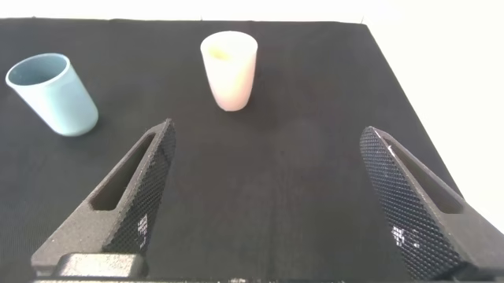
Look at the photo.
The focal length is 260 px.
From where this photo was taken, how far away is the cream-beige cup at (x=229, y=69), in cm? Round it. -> 35 cm
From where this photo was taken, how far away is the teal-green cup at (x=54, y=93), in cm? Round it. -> 32 cm
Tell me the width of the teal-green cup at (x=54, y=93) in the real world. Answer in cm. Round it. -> 7 cm
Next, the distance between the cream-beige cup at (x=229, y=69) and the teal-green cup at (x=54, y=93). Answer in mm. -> 226 mm
